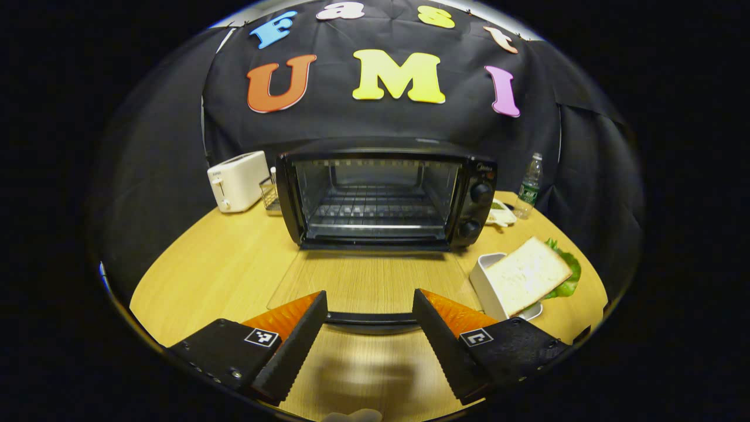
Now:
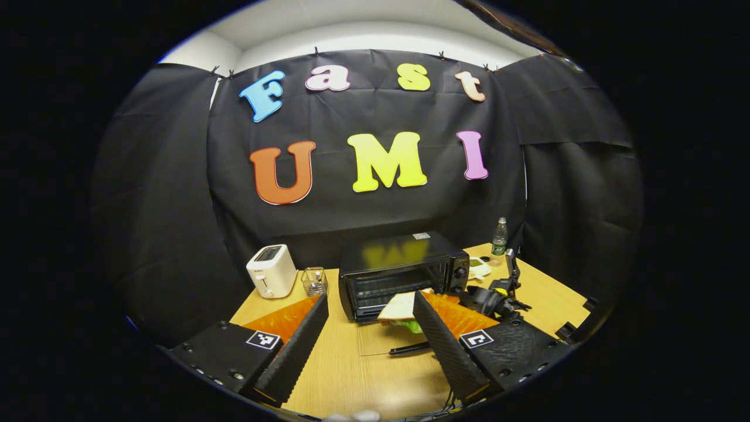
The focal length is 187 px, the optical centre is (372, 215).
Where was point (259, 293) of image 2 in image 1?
[219, 208]
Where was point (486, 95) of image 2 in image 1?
[519, 51]
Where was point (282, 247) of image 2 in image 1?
[257, 153]
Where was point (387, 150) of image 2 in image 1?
[399, 64]
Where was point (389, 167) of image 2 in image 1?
[400, 79]
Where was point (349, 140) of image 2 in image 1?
[355, 54]
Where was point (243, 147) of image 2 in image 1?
[243, 69]
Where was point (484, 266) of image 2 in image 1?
[508, 214]
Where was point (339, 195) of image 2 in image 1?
[336, 102]
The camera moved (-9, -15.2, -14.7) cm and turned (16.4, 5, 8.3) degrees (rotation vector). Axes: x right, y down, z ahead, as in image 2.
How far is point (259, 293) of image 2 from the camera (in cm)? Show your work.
Match in image 1: (219, 208)
Lens distortion: too large to triangulate
Depth by eye ≈ 50.3 cm
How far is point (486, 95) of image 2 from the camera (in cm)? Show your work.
Match in image 1: (519, 51)
Lens distortion: too large to triangulate
Depth by eye ≈ 71.8 cm
